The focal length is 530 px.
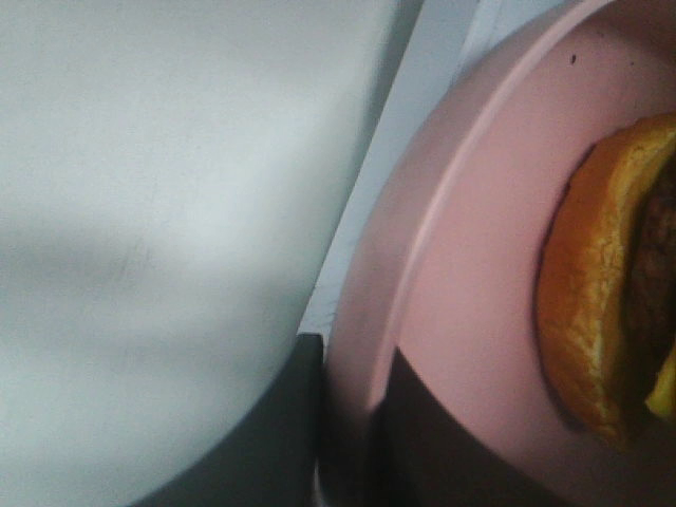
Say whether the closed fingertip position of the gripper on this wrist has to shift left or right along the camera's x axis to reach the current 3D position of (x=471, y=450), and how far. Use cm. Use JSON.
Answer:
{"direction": "right", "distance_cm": 1.8}

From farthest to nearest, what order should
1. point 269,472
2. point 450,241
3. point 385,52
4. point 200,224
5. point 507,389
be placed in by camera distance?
point 385,52, point 200,224, point 507,389, point 450,241, point 269,472

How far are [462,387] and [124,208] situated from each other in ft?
0.36

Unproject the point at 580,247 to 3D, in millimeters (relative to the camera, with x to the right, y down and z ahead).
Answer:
(63, 4, 138)

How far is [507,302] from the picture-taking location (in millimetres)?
145

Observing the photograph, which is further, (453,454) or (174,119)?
(174,119)

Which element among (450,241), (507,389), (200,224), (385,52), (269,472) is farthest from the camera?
(385,52)

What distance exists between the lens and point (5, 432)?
151 millimetres

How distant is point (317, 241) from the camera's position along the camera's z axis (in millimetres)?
194

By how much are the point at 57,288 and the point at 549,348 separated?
0.14 m

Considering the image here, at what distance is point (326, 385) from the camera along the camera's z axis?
96 millimetres

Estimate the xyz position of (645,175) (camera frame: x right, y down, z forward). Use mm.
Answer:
(76, -14, 132)

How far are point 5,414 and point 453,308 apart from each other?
0.419 ft

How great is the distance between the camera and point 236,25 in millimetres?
166

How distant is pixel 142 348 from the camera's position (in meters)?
0.17

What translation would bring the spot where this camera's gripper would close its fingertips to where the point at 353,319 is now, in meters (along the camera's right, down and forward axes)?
(0.002, -0.016, -0.029)

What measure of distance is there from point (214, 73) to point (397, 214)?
3.99 inches

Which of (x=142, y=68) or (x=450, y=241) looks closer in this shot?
(x=450, y=241)

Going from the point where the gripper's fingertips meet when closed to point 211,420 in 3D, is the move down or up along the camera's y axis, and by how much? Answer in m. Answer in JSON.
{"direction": "down", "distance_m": 0.033}

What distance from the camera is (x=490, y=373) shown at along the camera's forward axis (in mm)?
145

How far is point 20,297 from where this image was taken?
0.15 m

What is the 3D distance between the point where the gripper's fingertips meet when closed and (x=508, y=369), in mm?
56

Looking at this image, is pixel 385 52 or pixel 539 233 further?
pixel 385 52

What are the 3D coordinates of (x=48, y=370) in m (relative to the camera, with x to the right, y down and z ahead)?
(-0.083, 0.039, 0.153)

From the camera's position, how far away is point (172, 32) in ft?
0.51
